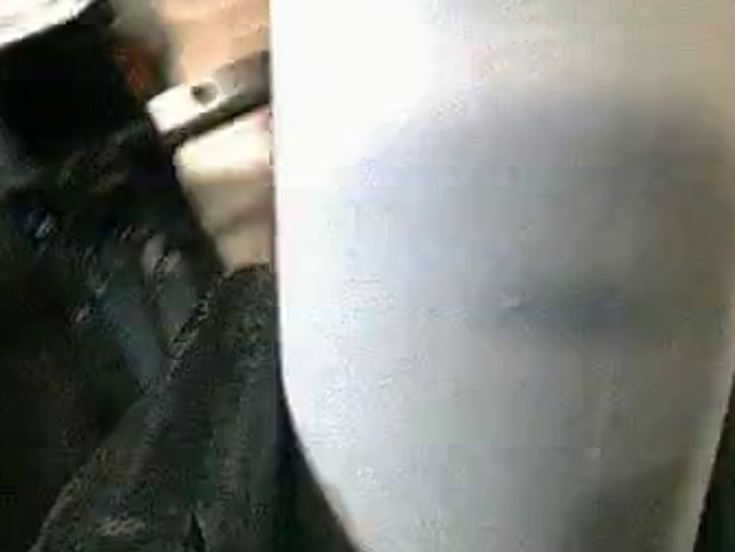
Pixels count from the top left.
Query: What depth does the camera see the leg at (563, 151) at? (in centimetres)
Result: 5.6
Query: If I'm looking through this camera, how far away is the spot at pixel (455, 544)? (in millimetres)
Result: 71
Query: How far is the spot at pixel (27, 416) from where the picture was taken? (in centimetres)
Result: 22.7
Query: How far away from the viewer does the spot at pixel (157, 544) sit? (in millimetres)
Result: 63
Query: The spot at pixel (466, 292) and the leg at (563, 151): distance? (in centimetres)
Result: 1.2
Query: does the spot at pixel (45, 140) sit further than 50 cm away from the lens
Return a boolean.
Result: false
